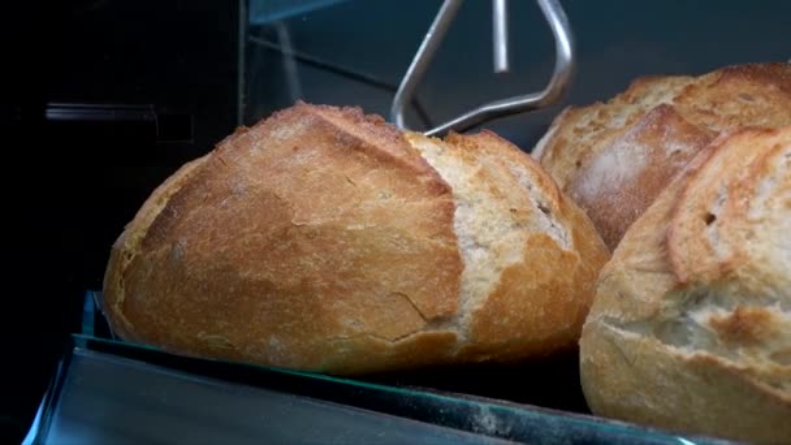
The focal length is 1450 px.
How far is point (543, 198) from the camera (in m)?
0.66
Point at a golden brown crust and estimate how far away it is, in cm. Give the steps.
Pixel: (354, 253)
Edge pixels: (112, 253), (604, 249)
Size in the image = sqrt((604 - 112)**2 + (253 - 249)**2) = 492 px
Physical size ~ 21.0 cm
Depth = focal length * physical size / size in the image = 1450 * 21.0 / 492 = 61.9 cm
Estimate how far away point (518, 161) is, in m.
0.67
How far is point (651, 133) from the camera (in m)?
0.71
